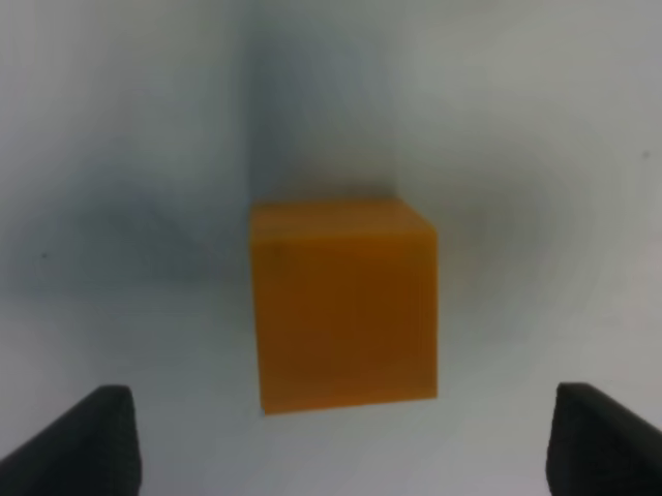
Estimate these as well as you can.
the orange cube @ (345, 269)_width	4.1 cm
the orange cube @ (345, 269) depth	13.7 cm
